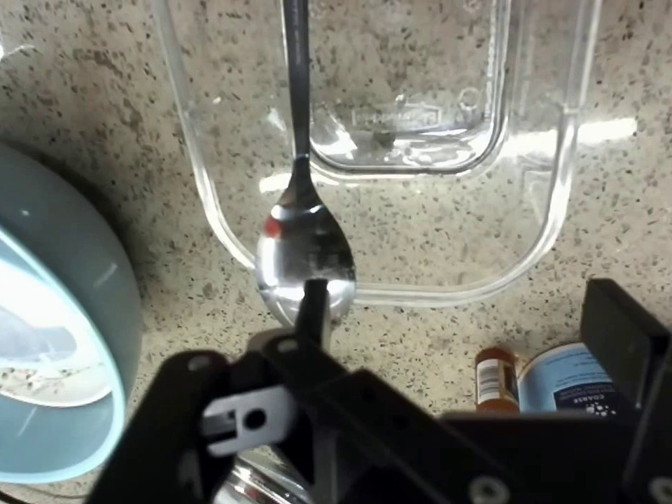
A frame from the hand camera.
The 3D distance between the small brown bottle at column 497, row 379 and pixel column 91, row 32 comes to 27.5cm.
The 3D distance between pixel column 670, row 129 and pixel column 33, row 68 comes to 30.9cm.
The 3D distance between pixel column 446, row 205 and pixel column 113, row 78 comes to 18.0cm.
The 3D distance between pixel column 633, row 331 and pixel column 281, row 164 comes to 18.8cm.
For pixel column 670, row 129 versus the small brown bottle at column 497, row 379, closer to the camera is pixel column 670, row 129.
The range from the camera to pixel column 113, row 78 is 26.4cm.
